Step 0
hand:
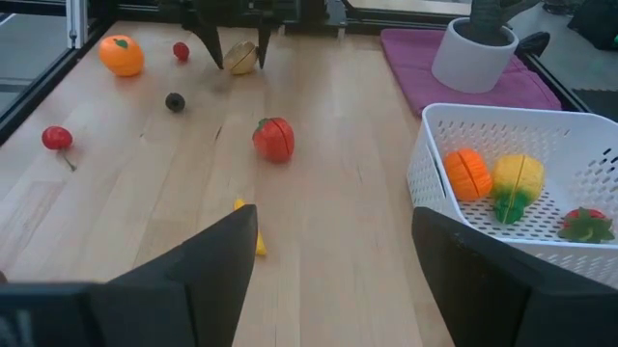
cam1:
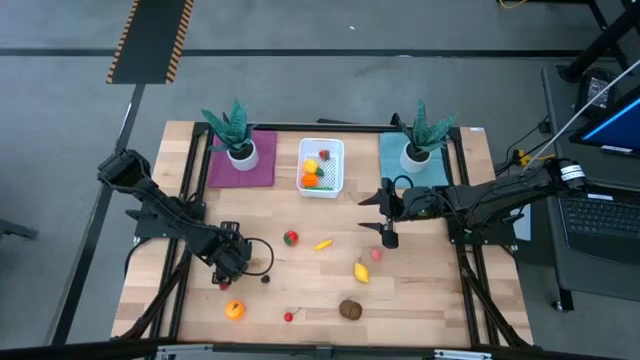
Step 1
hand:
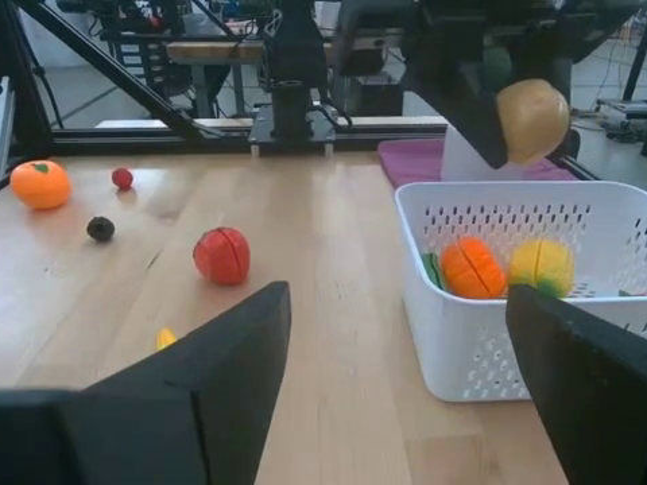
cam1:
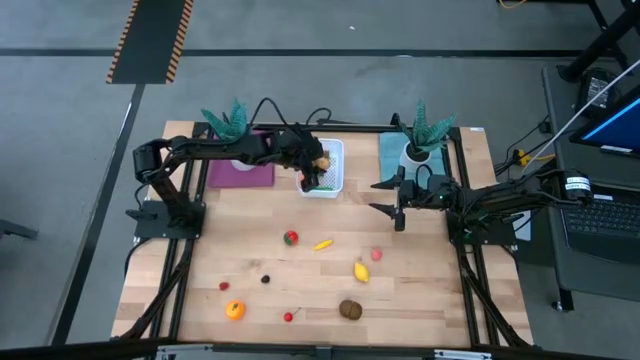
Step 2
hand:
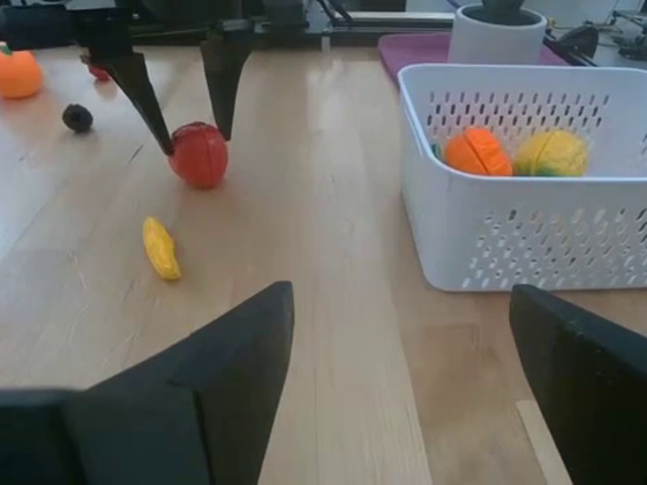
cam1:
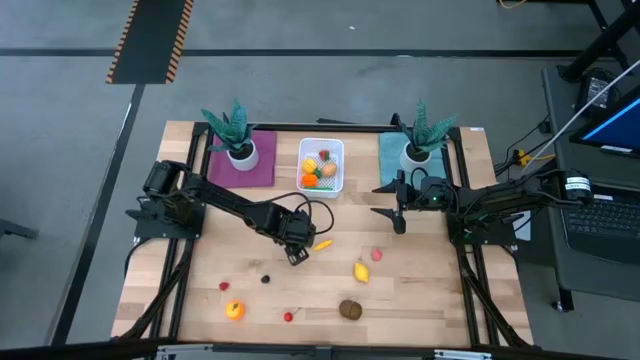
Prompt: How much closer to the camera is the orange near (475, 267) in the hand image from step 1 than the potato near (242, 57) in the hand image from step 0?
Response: 12.7 centimeters

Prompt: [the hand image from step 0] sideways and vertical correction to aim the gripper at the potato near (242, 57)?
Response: 10.4 centimeters to the left, 5.2 centimeters up

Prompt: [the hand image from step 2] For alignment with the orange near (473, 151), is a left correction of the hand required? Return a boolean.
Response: false

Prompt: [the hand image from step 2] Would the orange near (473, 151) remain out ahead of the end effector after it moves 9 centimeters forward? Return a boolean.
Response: true

